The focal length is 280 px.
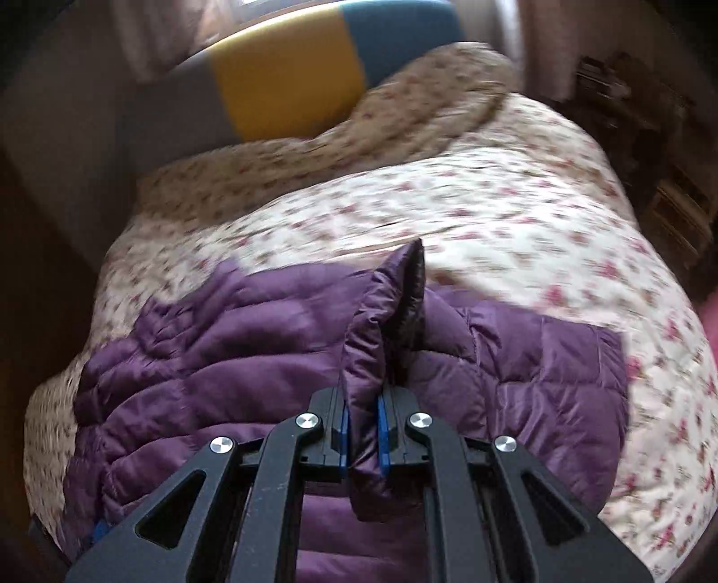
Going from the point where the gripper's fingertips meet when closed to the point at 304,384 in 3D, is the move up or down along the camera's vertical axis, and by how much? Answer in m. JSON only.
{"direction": "down", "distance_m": 0.027}

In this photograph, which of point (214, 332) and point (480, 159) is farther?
point (480, 159)

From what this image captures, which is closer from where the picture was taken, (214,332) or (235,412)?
(235,412)

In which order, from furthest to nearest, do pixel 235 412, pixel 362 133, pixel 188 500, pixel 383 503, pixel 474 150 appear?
pixel 362 133 > pixel 474 150 > pixel 235 412 > pixel 383 503 > pixel 188 500

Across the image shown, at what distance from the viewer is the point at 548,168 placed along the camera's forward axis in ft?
1.500

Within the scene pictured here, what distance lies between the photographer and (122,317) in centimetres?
41.5

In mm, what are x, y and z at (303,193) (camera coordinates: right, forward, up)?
(-115, 537, 225)

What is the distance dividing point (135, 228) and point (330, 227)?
60.3cm

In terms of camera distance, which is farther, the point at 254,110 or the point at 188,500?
the point at 254,110

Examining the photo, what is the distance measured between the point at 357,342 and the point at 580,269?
29.0 cm

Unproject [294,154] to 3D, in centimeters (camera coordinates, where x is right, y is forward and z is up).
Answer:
(-16.5, 62.7, 37.6)

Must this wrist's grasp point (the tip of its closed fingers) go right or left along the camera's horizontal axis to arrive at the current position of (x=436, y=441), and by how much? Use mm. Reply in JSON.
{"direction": "right", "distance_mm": 20}

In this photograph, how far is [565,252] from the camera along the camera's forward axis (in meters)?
0.254

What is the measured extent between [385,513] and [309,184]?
2.486 ft

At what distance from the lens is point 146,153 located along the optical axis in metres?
0.564

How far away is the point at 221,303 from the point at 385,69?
745 millimetres

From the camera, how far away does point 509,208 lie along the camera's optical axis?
0.342 m

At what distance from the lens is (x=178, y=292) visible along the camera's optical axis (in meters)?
0.429

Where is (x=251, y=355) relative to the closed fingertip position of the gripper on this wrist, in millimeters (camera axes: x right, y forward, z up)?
(-97, 104, -12)

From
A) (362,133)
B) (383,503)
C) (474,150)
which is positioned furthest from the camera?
(362,133)

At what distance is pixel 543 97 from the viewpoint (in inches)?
26.96

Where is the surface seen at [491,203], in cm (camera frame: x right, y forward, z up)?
(20.2, 37.4, 15.1)

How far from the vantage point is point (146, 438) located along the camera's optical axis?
20.2cm

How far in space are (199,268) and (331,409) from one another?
462 mm

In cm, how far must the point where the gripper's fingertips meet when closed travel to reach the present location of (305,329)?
11.5

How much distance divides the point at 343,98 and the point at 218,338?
69.2cm

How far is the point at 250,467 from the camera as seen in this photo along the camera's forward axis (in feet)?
0.203
